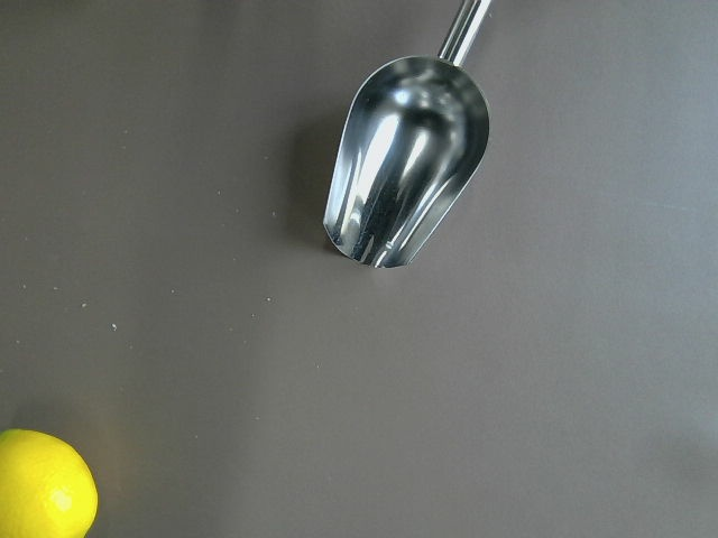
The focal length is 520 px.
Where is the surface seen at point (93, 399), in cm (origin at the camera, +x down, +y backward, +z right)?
(9.6, -37.6, -19.4)

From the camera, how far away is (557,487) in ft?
1.256

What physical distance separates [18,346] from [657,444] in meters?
0.477

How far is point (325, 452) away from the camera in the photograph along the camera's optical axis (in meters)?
0.379

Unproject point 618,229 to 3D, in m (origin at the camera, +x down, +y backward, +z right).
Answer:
(-0.029, -0.392, 0.195)

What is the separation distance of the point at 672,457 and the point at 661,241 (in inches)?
6.39

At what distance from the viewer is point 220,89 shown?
1.273 feet

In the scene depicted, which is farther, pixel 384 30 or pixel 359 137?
pixel 384 30

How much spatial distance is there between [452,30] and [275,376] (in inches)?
10.67

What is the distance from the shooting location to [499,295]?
38.7 centimetres

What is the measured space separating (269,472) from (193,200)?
0.208 m

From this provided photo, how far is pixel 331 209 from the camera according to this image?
1.198ft

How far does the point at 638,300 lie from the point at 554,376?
0.281 ft

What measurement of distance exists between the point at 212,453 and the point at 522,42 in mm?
385

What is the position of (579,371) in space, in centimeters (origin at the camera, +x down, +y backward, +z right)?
(7.8, -38.7, 16.3)

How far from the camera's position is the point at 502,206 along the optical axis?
390mm

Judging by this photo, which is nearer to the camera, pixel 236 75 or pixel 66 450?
pixel 66 450

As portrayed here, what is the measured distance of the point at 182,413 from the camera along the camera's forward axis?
37.8 centimetres

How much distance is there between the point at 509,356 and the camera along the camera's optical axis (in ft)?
1.266

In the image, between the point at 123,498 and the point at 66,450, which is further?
the point at 123,498

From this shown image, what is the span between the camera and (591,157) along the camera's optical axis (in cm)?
39.3
